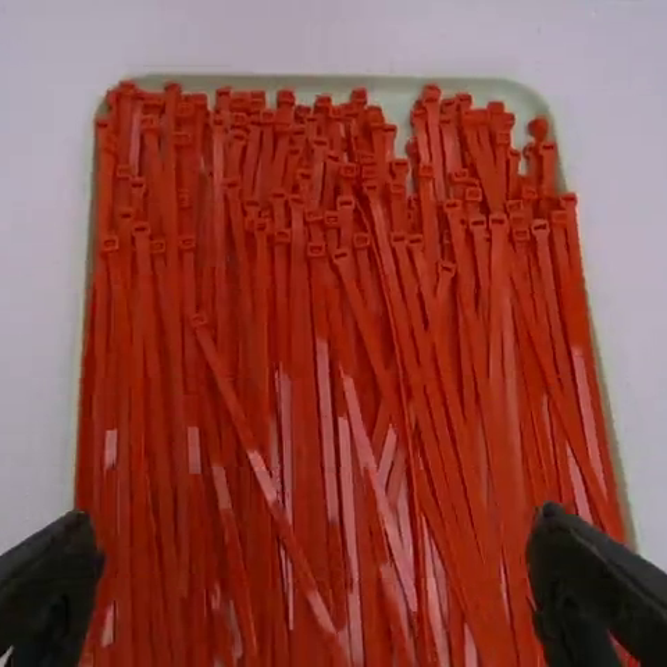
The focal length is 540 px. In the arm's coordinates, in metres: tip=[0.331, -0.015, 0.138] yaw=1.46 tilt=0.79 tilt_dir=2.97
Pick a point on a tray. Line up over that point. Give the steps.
Tray: pixel (327, 82)
Spot straight below the gripper: (291, 529)
Error right in the picture: about 0.019 m
Error up in the picture: about 0.246 m
Picture right, in the arm's axes = (cos(yaw), sin(yaw)) = (cos(1.46), sin(1.46)) = (0.111, 0.994)
Picture up, in the arm's axes = (-sin(yaw), cos(yaw)) = (-0.994, 0.111)
Move = error right * picture right + error up * picture up = 0.019 * (0.111, 0.994) + 0.246 * (-0.994, 0.111) = (-0.242, 0.046) m
Goal = tip + move = (0.331, -0.015) + (-0.242, 0.046) = (0.089, 0.031) m
Distance to move = sqrt((-0.242)^2 + 0.046^2) = 0.246 m
Lined up to begin with (within 0.02 m)? 0.246 >= 0.02, so no
